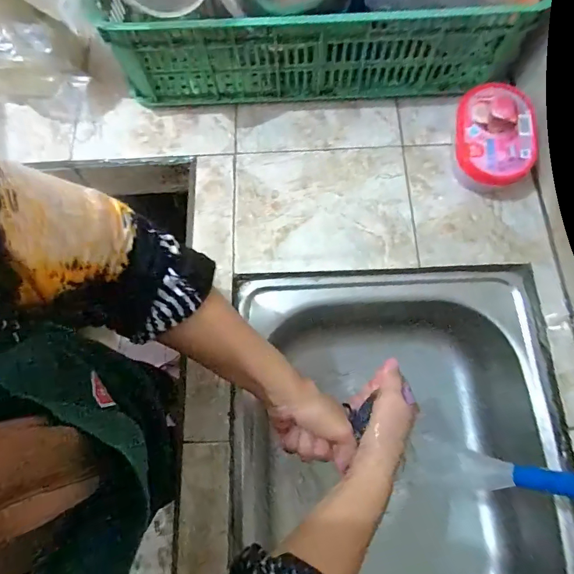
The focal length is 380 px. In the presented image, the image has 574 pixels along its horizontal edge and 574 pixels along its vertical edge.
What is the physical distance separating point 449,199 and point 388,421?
32.5 cm

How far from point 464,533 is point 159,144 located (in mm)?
720

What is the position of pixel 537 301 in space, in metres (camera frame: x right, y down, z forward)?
(0.325, 0.019, 0.499)

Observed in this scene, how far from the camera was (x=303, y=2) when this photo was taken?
0.472 metres

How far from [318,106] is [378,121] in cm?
9.5

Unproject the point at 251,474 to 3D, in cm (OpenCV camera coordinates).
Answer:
(-4.7, 24.8, 50.7)

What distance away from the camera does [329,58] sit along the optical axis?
53.6 cm

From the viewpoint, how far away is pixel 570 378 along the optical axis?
17.96 inches

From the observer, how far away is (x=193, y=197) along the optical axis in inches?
22.14

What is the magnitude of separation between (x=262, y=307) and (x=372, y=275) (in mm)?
157

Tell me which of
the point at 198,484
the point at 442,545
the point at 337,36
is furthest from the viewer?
the point at 442,545

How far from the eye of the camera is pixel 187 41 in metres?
0.492

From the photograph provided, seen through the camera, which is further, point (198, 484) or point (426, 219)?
point (426, 219)

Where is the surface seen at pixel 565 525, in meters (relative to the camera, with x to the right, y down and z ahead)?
(0.319, 0.274, 0.440)

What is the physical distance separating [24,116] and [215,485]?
618 mm

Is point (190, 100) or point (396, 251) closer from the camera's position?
point (396, 251)

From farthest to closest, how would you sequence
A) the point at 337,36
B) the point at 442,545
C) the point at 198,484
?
the point at 442,545, the point at 337,36, the point at 198,484

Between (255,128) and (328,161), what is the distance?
12.4cm

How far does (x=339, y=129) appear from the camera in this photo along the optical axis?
58.8cm

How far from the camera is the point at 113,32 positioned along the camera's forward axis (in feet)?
1.564

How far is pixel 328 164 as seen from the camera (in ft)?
1.861

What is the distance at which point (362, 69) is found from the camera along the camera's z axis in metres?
0.556
